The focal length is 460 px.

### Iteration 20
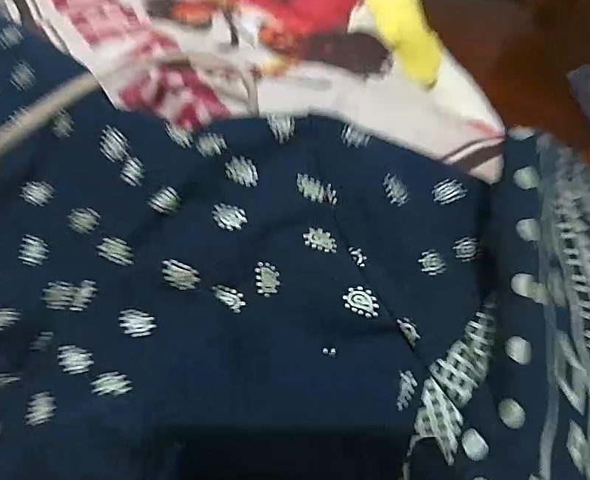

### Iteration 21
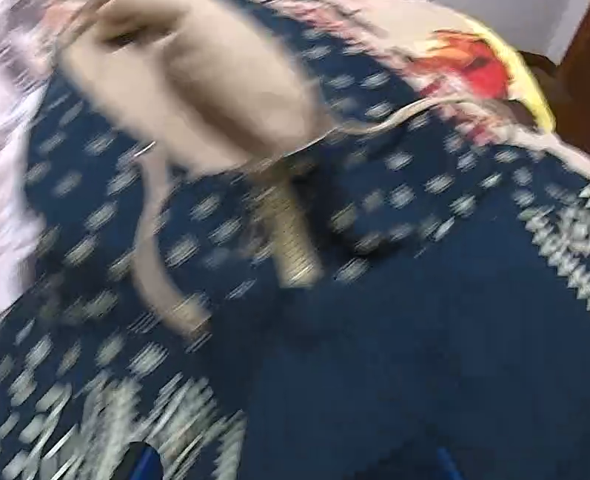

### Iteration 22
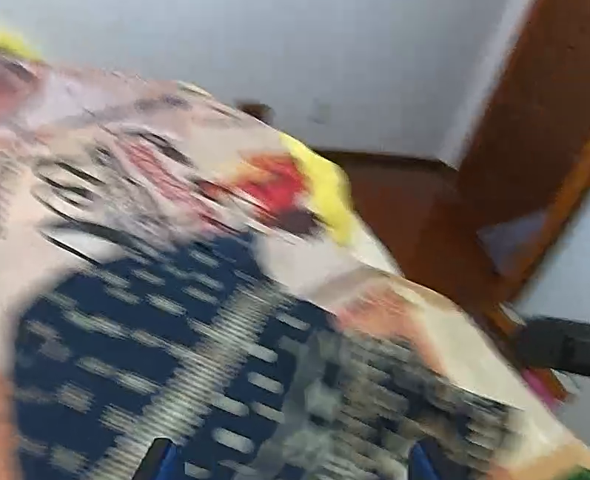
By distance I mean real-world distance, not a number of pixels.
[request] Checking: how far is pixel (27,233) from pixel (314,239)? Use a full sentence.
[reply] Pixel (314,239) lies at a distance from pixel (27,233) of about 30.1 cm.
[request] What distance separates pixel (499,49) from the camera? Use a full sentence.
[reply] The distance between the lens and pixel (499,49) is 198.2 cm.
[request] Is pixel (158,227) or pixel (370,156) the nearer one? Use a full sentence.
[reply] In the comparison between pixel (158,227) and pixel (370,156), the closer to the camera is pixel (158,227).
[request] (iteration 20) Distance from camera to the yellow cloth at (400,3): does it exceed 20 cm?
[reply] yep
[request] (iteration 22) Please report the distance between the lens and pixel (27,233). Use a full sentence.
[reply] The camera is separated from pixel (27,233) by 34.8 cm.
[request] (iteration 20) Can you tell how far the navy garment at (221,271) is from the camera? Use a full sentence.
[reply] The range from the camera to the navy garment at (221,271) is 15.7 cm.
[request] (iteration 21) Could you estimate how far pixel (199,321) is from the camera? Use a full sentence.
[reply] The estimated depth of pixel (199,321) from the camera is 20.9 cm.
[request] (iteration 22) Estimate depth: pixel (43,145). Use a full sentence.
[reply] The depth at pixel (43,145) is 55.9 cm.
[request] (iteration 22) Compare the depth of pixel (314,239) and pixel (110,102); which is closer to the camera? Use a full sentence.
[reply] Of the two, pixel (314,239) and pixel (110,102), the one nearest the camera is pixel (314,239).
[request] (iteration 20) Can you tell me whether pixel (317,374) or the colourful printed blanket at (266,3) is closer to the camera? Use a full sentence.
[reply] Measured from the camera, the closer of pixel (317,374) and the colourful printed blanket at (266,3) is pixel (317,374).
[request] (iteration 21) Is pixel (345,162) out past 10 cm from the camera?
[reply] yep
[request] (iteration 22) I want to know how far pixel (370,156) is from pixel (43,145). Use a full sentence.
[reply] The actual distance between pixel (370,156) and pixel (43,145) is close to 179.6 cm.
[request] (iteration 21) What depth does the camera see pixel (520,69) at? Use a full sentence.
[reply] From where the picture was taken, pixel (520,69) is about 45.9 cm away.
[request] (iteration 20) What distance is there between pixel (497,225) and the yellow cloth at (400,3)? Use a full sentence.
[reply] Going straight from pixel (497,225) to the yellow cloth at (400,3) covers 25.6 cm.
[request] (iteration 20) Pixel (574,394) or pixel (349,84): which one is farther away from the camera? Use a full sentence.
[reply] Comparing pixel (574,394) with pixel (349,84), the object at greater depth is pixel (349,84).
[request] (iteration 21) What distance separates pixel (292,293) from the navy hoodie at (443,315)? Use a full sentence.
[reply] From pixel (292,293) to the navy hoodie at (443,315) it is 7.6 cm.
